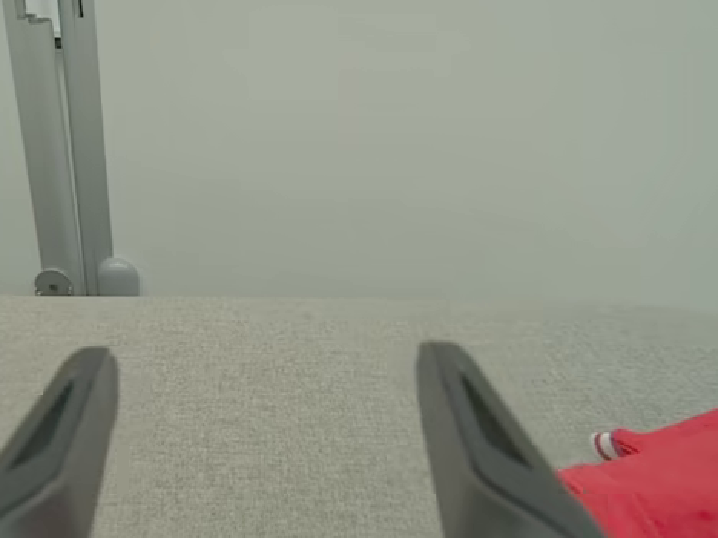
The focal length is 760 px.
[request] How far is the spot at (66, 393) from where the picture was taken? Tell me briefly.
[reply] Maybe 0.096 meters.
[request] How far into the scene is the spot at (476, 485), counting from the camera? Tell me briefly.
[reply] About 0.086 meters.
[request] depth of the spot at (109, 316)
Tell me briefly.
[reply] 0.399 meters.
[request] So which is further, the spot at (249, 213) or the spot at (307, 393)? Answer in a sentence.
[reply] It's the spot at (249, 213).
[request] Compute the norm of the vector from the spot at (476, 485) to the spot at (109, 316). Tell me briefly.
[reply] ~0.347 meters
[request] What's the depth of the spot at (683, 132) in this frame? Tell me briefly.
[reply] Depth: 0.742 meters.
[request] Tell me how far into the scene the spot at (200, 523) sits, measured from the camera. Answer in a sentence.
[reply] Its depth is about 0.263 meters.
